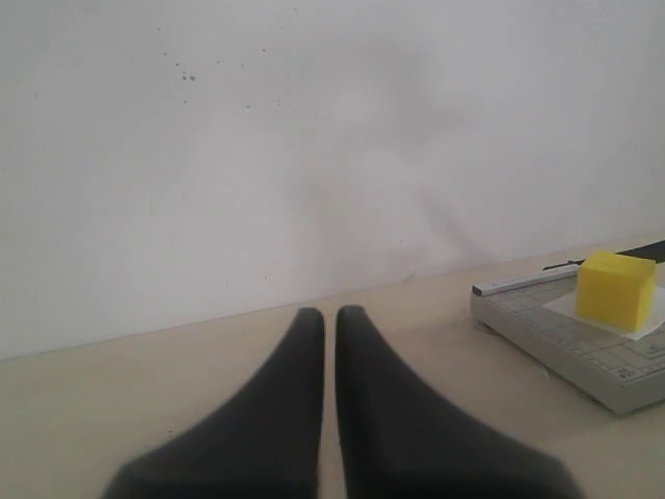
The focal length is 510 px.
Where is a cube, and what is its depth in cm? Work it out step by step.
Location: (616, 291)
Endpoints: (608, 325), (621, 255)
Size in the image = sqrt((621 - 608)^2 + (325 - 255)^2) = 71 px
Actual size: about 8.4 cm
Distance = focal length * actual size / size in the image = 510 * 8.4 / 71 = 60.3 cm
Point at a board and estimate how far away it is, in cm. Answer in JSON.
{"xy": [582, 352], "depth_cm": 51.0}
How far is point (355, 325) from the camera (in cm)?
10.4
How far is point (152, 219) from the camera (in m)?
0.67
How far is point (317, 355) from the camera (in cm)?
9.3
